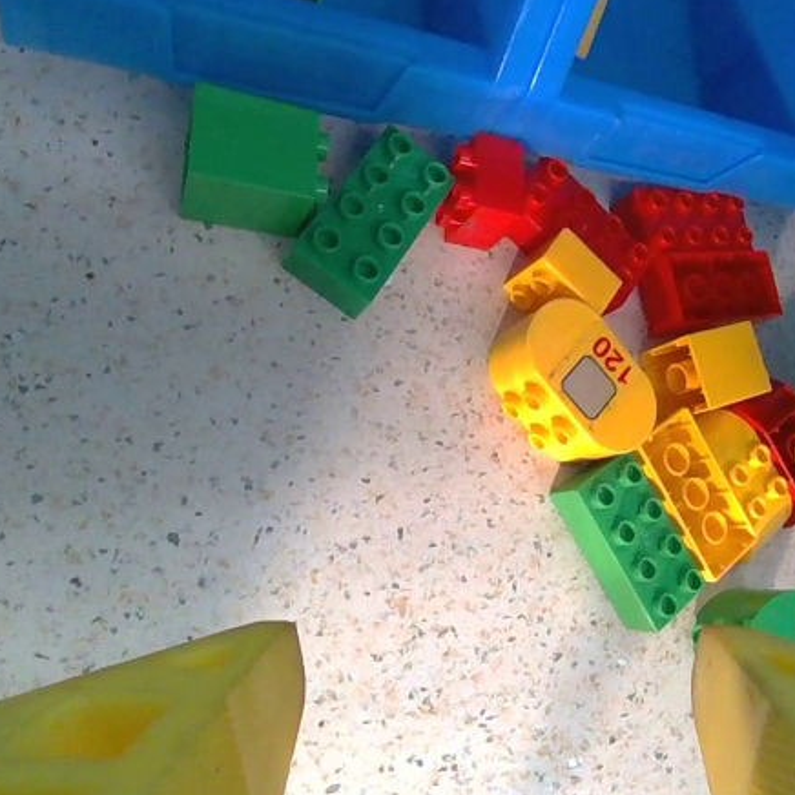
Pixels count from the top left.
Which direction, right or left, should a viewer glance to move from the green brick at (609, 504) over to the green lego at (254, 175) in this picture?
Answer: left
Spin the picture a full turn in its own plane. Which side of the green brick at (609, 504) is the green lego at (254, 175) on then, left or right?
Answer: left
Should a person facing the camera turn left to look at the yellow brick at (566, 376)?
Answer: yes
